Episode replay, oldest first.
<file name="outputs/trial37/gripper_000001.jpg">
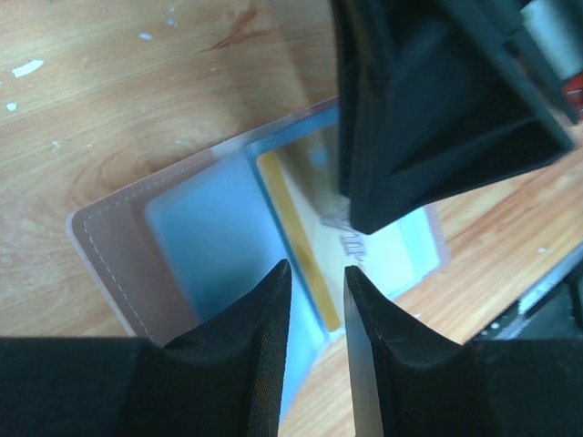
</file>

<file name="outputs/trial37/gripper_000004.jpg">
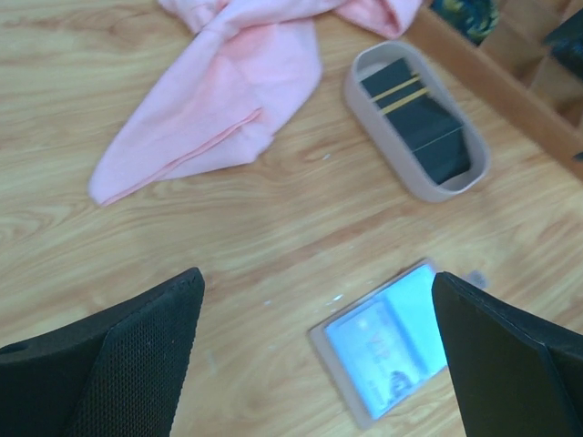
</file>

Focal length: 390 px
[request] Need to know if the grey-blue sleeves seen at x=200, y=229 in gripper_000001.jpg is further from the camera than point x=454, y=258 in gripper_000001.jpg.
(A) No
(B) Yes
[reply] A
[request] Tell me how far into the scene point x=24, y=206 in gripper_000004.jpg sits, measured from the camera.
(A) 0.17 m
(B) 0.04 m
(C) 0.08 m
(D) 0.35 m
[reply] D
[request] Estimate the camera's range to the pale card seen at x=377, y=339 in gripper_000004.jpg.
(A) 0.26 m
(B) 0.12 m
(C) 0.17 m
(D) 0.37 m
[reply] D
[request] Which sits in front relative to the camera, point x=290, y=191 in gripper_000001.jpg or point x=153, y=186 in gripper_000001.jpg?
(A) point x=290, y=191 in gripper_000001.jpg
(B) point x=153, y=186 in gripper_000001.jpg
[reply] B
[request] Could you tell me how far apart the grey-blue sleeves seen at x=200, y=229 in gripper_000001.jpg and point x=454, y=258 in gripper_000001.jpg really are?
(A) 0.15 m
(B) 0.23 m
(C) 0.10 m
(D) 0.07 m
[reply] A
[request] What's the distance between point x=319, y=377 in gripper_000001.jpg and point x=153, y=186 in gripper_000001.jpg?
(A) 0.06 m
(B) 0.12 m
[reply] B
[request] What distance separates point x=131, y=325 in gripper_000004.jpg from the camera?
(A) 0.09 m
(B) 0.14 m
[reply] A
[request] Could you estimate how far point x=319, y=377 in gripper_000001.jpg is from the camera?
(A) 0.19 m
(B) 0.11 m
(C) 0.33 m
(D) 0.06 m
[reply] A
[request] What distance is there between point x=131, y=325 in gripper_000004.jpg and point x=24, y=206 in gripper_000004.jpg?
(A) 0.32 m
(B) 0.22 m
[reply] A
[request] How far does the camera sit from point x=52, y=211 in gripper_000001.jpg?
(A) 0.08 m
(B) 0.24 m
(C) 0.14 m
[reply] C
